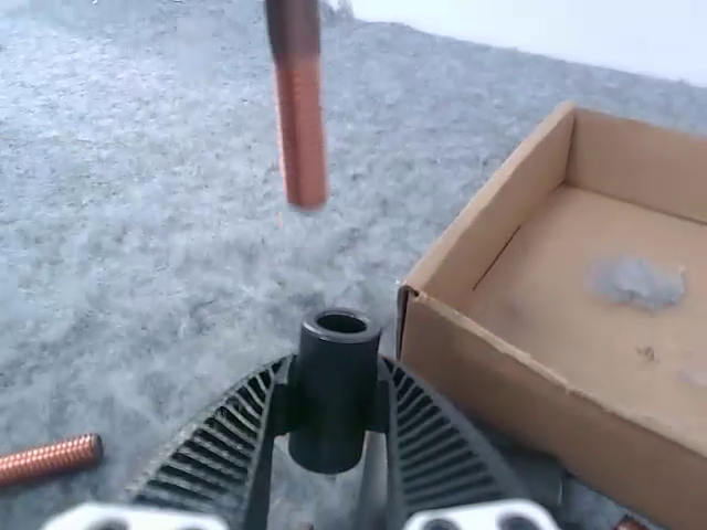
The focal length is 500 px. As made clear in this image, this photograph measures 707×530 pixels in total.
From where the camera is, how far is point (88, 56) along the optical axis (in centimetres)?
37.5

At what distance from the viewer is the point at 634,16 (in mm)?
324

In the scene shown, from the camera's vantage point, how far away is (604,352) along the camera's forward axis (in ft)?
0.579

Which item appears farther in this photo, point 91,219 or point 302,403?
point 91,219

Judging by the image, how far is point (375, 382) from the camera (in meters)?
0.110

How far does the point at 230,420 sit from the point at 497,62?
1.071ft

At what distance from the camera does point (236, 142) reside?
0.929 ft

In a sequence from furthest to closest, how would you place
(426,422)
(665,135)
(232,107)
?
1. (232,107)
2. (665,135)
3. (426,422)

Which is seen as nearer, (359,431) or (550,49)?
(359,431)

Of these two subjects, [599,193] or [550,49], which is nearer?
[599,193]

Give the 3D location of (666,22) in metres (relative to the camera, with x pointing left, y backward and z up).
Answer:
(-0.201, -0.316, 0.151)

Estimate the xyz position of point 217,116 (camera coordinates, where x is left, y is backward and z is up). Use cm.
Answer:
(8.0, -30.5, 8.7)

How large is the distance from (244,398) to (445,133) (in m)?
0.222

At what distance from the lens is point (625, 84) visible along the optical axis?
319 mm

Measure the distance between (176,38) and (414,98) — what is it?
20.7 cm

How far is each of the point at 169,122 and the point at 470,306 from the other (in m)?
0.215

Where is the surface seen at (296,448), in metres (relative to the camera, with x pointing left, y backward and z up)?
(0.012, -0.114, -0.043)

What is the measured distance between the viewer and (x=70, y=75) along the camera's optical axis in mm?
352

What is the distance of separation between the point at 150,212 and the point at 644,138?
22.7 centimetres

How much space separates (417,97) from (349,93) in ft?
0.142

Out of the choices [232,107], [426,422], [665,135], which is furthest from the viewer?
[232,107]

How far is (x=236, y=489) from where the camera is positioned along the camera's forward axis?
80mm

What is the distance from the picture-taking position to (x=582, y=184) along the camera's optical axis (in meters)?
0.242
